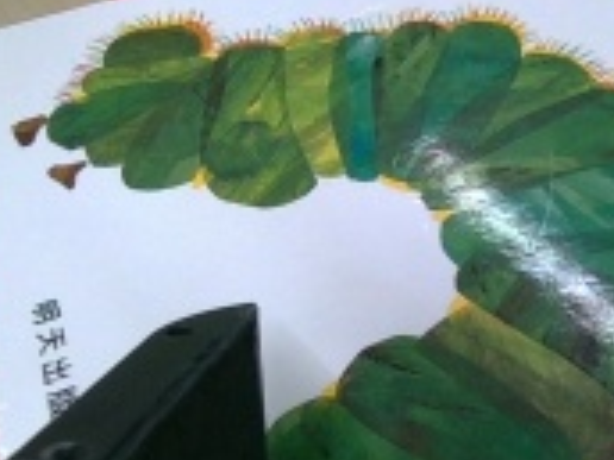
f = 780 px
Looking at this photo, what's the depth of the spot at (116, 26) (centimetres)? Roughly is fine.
16 centimetres.
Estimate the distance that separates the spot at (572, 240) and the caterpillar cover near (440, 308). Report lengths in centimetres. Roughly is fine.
3 centimetres.
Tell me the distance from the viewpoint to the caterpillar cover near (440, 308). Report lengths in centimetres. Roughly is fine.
10 centimetres.
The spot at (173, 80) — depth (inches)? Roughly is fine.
6 inches.
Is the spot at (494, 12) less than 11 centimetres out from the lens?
No.
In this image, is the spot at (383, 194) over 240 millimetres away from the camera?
No.
